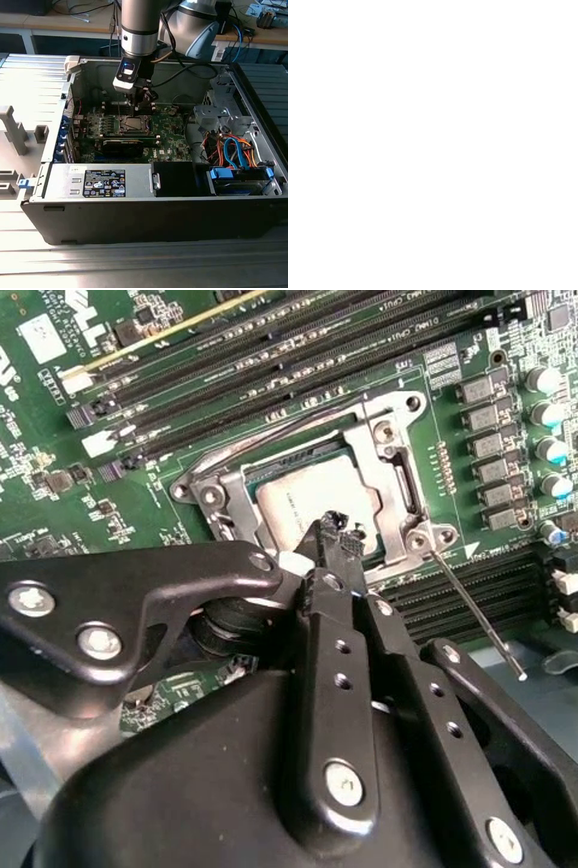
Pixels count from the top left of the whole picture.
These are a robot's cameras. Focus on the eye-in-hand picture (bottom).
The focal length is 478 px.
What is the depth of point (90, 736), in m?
0.069
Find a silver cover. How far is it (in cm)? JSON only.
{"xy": [399, 484], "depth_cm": 18.1}
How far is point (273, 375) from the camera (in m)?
0.167
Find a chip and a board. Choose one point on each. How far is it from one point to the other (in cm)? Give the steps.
Chip: pixel (309, 498), depth ≈ 18.3 cm
Board: pixel (9, 363), depth ≈ 16.8 cm
Gap in the image plane ≈ 11.7 cm
Depth gap = 18.3 − 16.8 = 1.5 cm
Distance = √(gap in the image plane² + depth gap²) = √(11.7² + 1.5²) = 11.8 cm
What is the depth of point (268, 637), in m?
0.117
